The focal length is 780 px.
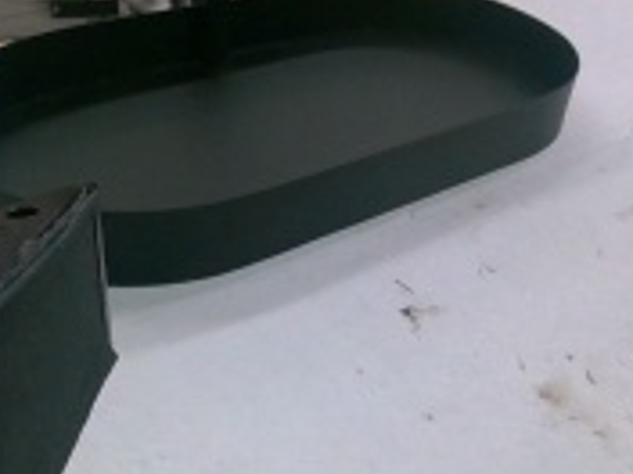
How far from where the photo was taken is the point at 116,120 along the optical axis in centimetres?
35.0

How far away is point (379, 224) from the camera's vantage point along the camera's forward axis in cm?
29.9

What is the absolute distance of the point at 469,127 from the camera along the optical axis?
1.017ft

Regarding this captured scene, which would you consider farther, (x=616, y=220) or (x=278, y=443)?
(x=616, y=220)

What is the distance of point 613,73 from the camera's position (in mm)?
439

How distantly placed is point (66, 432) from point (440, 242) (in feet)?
0.711

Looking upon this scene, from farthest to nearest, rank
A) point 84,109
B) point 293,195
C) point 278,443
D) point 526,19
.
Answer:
point 526,19, point 84,109, point 293,195, point 278,443

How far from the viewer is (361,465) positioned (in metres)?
0.208

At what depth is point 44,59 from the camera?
34.8cm

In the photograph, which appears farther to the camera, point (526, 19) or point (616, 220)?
point (526, 19)

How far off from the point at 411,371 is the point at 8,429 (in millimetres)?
173

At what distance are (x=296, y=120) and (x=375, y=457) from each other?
0.630 feet

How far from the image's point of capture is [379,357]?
0.793ft

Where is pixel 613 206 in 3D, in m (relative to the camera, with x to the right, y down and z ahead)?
(0.122, -0.013, 0.323)

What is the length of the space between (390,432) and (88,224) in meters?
0.140

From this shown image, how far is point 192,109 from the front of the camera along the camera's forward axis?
1.194 ft

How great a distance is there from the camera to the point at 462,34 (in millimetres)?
433

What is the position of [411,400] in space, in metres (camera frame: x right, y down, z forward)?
(0.028, 0.047, 0.228)

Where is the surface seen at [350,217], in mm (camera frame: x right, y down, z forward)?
(13, -8, 293)

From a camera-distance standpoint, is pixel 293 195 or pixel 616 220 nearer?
pixel 293 195

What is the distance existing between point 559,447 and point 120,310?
0.455 ft

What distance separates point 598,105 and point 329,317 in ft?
0.738

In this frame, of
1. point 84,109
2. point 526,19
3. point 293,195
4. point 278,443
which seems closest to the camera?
point 278,443
